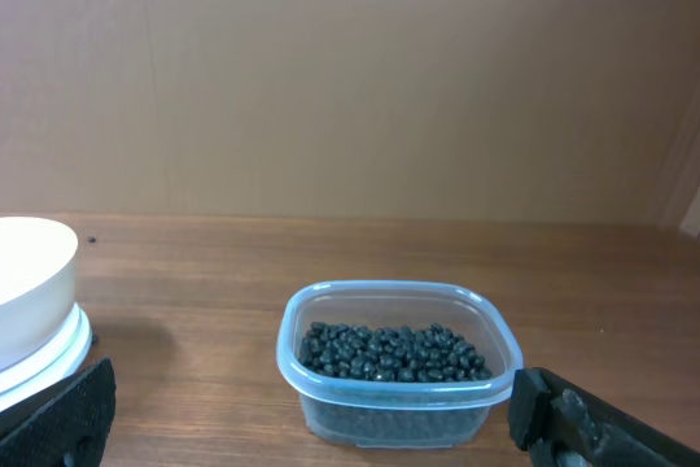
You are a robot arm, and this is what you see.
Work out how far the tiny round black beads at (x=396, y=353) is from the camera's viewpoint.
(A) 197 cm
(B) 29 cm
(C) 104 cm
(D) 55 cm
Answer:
(B)
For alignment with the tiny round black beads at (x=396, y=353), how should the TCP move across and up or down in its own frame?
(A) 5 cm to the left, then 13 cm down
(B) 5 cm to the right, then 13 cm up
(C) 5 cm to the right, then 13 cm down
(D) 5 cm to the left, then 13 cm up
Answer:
(C)
